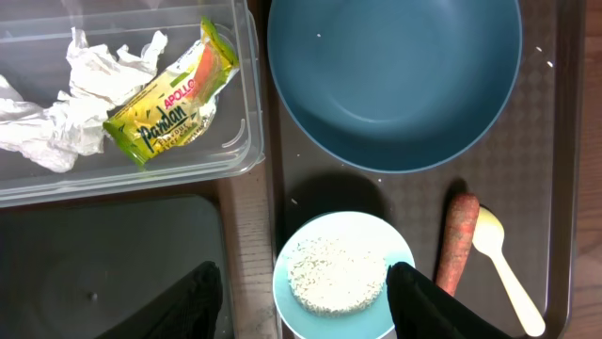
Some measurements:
If the end effector should aim straight at the dark blue plate at 395,75, what in-plane move is needed, in cm? Leave out the unit. Positive means right and down.
Answer: (8.6, -2.6)
How far in the gripper's pointing direction does the pale yellow spoon at 503,264 lie beyond the fingertips, in cm? Leave out the unit.
Answer: 16.6
In which lateral direction, left or right, does the orange carrot at 456,239 sit relative to the gripper?
Answer: right
What left-right and up-down translation of the end effector aligns it with the yellow-green wrapper at 174,98, leaving depth alone, in cm? Leave out the unit. Count right and down as positive.
Answer: (-10.9, -1.3)
What is the fingertip distance to the brown serving tray at 555,189, in cm? Leave out the unit.
Answer: 33.5
Need to know: does aligning with the pale yellow spoon at 503,264 require a leftward move of the jaws?
Answer: No
